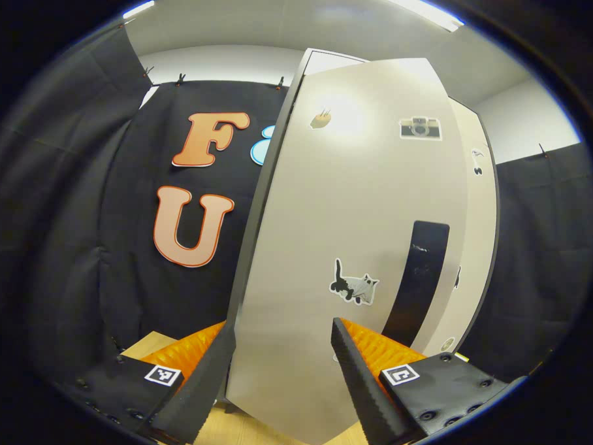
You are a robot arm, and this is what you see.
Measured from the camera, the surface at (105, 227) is 0.552 meters away.
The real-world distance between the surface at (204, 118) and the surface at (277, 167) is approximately 0.681 meters.
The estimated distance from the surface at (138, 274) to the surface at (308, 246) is 0.818 meters.
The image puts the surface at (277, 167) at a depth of 0.302 meters.
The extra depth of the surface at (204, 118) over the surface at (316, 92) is 0.400 meters.
